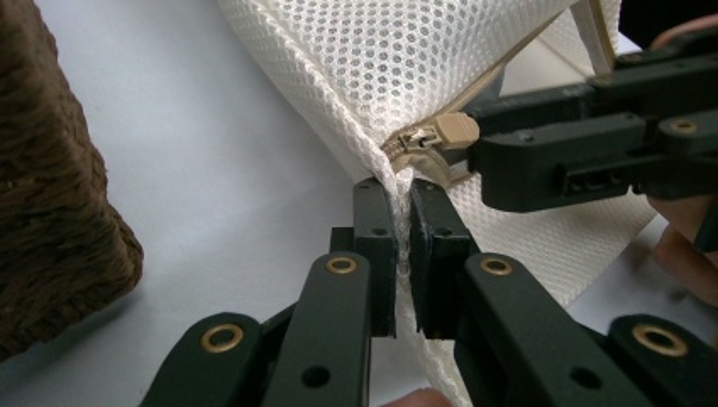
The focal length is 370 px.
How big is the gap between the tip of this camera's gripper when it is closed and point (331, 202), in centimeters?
3.8

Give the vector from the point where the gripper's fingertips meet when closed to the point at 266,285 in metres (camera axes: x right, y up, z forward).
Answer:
(-0.040, -0.025, 0.008)

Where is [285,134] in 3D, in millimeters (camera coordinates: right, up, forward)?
(-31, 29, 154)

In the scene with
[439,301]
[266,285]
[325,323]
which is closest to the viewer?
[325,323]

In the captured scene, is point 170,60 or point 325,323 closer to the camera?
point 325,323

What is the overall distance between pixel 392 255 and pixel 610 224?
0.493 ft

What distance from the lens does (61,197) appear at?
62 millimetres

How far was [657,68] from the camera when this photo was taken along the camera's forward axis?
0.123 m

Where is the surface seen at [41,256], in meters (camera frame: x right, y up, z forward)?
(-0.062, -0.010, 0.071)

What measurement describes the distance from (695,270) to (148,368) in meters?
0.199

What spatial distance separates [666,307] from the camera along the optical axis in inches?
6.65

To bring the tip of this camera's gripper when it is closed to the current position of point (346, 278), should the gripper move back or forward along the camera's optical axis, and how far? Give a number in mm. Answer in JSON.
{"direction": "back", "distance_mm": 46}

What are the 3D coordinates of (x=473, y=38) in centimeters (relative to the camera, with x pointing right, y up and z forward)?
(3.6, 5.3, 11.6)

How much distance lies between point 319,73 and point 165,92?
79mm

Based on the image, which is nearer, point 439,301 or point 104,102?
point 439,301

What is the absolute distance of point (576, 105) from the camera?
0.110 meters

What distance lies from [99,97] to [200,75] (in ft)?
0.128

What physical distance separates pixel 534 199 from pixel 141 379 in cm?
11.4

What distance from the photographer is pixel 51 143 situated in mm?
54

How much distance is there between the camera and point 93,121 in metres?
0.131

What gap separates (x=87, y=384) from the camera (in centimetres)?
9.3

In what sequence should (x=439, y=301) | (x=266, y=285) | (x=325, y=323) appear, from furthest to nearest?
(x=266, y=285)
(x=439, y=301)
(x=325, y=323)

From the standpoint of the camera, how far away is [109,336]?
0.325 feet

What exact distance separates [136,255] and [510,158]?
0.101m

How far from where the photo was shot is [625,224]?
17.9 centimetres

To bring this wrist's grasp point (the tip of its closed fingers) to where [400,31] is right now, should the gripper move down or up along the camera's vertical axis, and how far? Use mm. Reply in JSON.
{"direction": "up", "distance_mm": 53}

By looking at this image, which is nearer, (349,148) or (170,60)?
(349,148)
